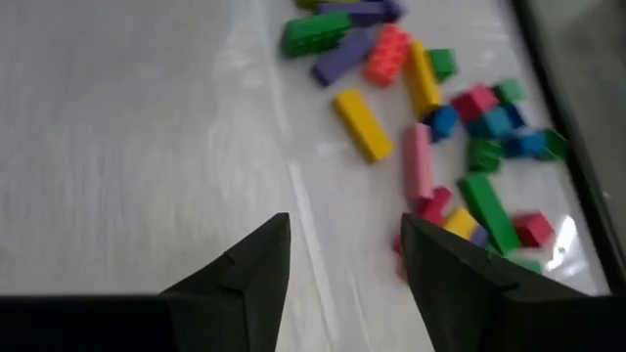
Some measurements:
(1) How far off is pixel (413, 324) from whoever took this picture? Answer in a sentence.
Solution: I'd say 0.296 metres.
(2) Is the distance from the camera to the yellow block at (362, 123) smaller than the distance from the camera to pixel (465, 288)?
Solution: no
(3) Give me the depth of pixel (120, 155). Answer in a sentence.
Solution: Its depth is about 0.253 metres.
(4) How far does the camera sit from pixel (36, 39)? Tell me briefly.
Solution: Roughly 0.253 metres from the viewpoint.
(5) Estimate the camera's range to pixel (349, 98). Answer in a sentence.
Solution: It's 0.313 metres away.
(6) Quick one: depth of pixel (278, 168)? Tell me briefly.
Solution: Close to 0.291 metres.
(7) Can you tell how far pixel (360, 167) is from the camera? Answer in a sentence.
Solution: It's about 0.316 metres away.
